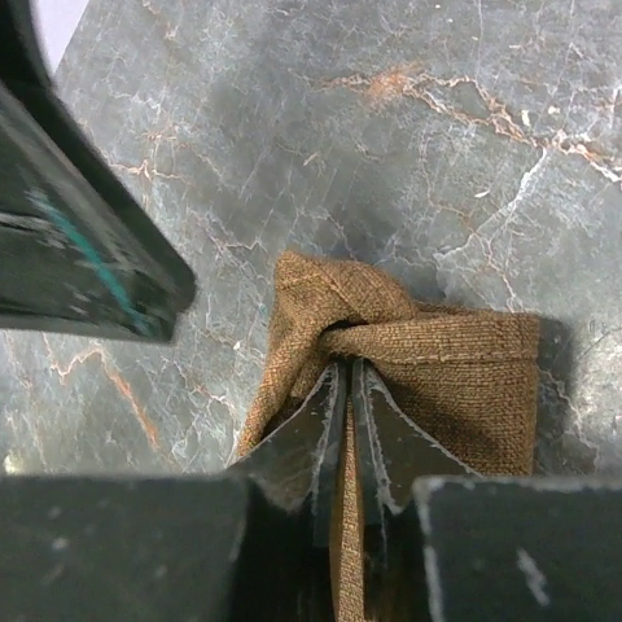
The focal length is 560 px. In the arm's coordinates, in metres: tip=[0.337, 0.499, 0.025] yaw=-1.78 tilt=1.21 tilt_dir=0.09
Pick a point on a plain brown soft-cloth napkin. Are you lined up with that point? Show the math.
Plain brown soft-cloth napkin: at (452, 355)
Where the gripper would land if lowered vertically: (383, 380)
Gap right in the image ≈ 0.032 m
Gap up in the image ≈ 0.002 m
Image right, in the arm's axes = (cos(yaw), sin(yaw)) = (cos(-1.78), sin(-1.78)) = (-0.208, -0.978)
Image up, in the arm's axes = (-sin(yaw), cos(yaw)) = (0.978, -0.208)
Move = gap right · image right + gap up · image up = 0.032 · (-0.208, -0.978) + 0.002 · (0.978, -0.208) = (-0.005, -0.032) m
New position = tip + move = (0.337, 0.499) + (-0.005, -0.032) = (0.332, 0.467) m
Distance to move = √((-0.005)² + (-0.032)²) = 0.032 m
Lined up (within 0.02 m)? 0.032 ≥ 0.02, so no
